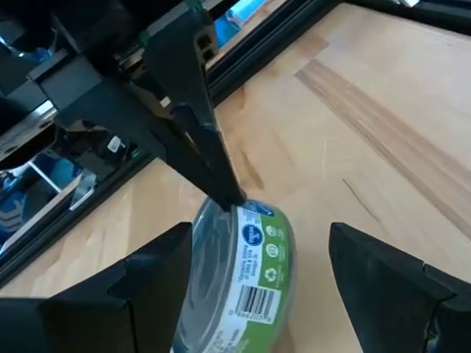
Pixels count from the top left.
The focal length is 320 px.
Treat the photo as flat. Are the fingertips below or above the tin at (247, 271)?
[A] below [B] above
[B] above
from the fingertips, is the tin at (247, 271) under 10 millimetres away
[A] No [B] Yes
[A] No
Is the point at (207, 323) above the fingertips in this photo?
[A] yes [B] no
[B] no
